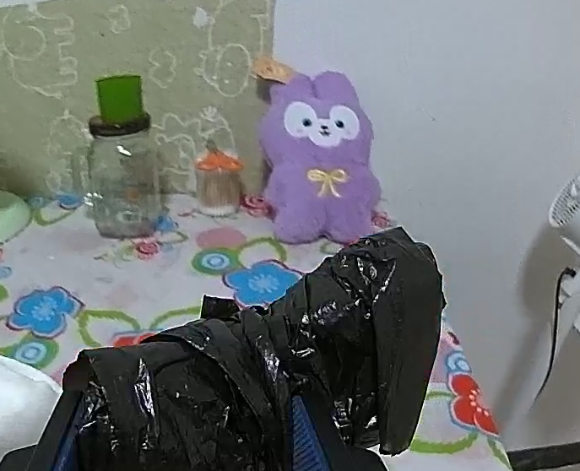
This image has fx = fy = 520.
Query: What's the distance from my viewpoint to the black plastic roll at pixel (254, 387) (centimetres)? Round it. Just the number.
Result: 11
Query: Tell me which of the point at (85, 280) and the point at (206, 148) sits nearer to the lens.
Result: point at (85, 280)
Query: Is the point at (559, 329) or is the point at (517, 435) the farther one from the camera?
Result: point at (517, 435)
